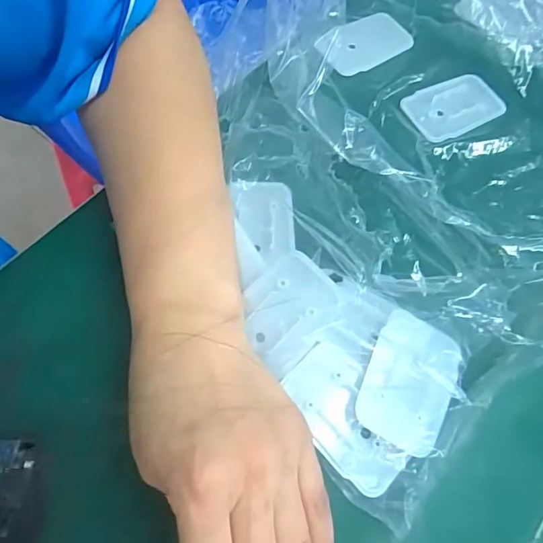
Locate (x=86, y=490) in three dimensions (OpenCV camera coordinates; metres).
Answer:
(-0.089, 0.106, 0.229)

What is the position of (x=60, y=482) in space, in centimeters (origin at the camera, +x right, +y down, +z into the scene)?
(-10.1, 10.1, 22.7)

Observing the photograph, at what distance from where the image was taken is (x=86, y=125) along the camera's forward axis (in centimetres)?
24.9

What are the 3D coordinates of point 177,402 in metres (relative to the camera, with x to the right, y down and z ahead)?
(-0.038, 0.053, 0.191)

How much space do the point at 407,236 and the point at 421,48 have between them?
0.174 meters

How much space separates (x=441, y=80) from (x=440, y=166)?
7.8 cm

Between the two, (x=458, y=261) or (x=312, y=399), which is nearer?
(x=312, y=399)

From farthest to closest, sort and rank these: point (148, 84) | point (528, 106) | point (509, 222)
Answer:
point (528, 106)
point (509, 222)
point (148, 84)

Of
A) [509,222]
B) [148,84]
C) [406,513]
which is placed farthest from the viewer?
[509,222]

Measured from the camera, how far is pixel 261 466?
0.590ft

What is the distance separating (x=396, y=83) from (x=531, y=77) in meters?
0.093

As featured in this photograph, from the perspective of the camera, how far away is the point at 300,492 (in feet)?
0.632

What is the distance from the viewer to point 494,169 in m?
0.315

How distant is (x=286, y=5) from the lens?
0.289 meters

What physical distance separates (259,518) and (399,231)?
0.169 meters

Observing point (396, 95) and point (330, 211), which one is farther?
point (396, 95)

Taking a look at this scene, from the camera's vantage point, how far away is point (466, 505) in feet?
0.758

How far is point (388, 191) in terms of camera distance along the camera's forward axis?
291 millimetres

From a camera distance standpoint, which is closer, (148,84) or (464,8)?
(148,84)

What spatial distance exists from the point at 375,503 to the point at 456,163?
21.7cm

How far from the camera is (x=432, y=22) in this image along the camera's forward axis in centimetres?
35.2

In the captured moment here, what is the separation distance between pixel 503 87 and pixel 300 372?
256 mm

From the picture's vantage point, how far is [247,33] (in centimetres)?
31.6
